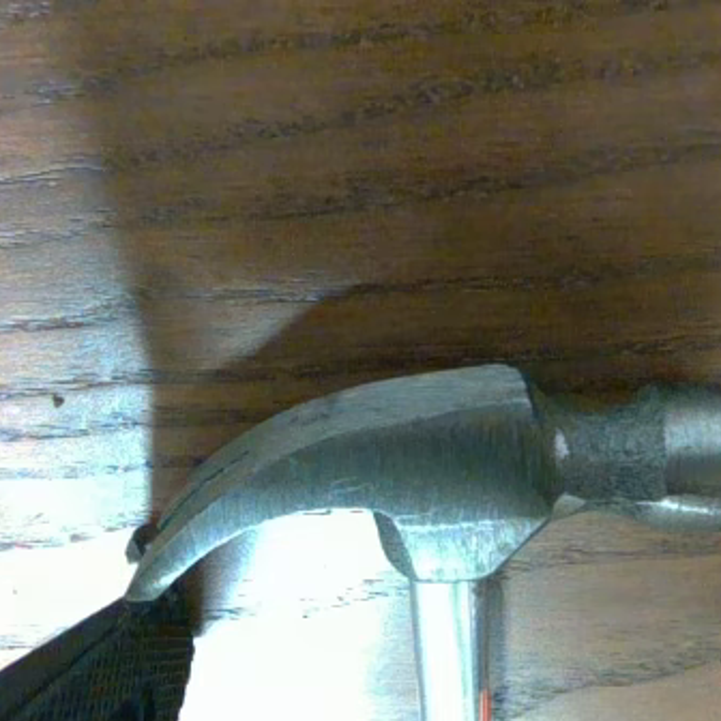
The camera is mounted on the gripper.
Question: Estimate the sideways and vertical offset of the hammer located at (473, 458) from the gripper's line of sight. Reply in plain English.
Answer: The end effector points straight at the hammer located at (473, 458) after shifting 0.2 cm to the right and 3.6 cm up.

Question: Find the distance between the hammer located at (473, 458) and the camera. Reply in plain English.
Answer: The distance between the camera and the hammer located at (473, 458) comes out to 6.9 cm.

